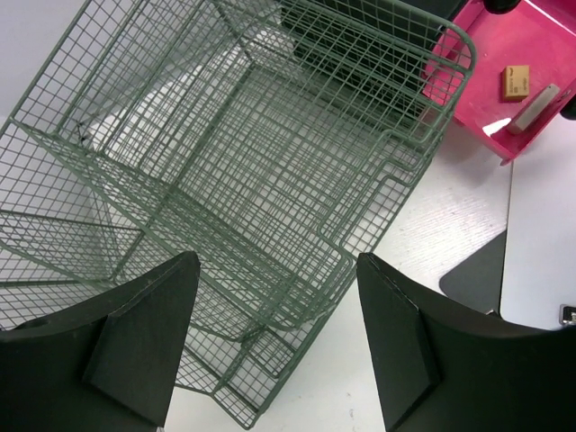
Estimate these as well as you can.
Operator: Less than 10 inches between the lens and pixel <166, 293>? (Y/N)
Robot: Y
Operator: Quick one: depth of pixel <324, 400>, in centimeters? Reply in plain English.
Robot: Along the camera's viewing axis, pixel <324, 400> is 43.1 centimeters out.
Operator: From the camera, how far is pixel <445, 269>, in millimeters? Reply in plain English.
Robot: The z-distance from the camera to pixel <445, 269> is 417 millimeters.
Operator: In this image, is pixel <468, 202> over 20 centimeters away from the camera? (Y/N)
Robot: Y
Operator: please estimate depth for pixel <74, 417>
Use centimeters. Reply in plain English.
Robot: In camera coordinates, pixel <74, 417> has a depth of 7.0 centimeters.
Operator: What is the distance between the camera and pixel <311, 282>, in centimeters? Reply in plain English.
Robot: In camera coordinates, pixel <311, 282> has a depth of 45.4 centimeters.
